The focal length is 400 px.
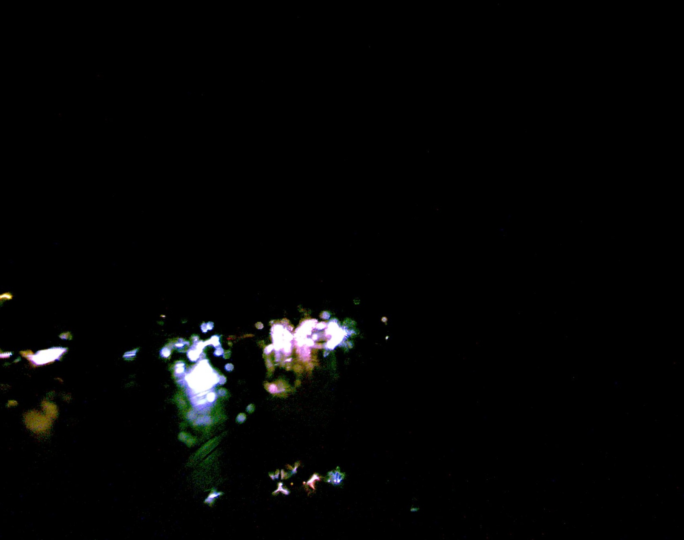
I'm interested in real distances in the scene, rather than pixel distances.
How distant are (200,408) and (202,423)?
1280mm

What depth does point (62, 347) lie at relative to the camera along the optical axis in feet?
35.8

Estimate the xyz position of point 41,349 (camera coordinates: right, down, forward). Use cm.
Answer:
(-806, 210, 1042)

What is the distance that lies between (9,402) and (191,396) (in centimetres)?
526

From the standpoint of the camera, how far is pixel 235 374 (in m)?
13.7

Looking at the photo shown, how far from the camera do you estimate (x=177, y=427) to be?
596 cm

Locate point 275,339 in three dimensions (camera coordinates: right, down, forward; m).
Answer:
(-7.33, 7.49, 42.37)

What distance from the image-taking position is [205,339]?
68.1ft

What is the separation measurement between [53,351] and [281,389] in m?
6.31

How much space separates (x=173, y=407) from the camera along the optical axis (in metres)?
7.81

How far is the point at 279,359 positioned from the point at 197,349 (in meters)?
4.84

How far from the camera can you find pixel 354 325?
132ft

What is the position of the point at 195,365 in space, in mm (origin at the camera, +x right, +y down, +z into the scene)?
(-6305, 4033, 16547)

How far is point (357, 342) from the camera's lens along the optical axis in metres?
40.0

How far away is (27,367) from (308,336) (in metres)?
49.0

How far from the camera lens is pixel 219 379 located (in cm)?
1182

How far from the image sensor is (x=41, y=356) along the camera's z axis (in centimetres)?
1044
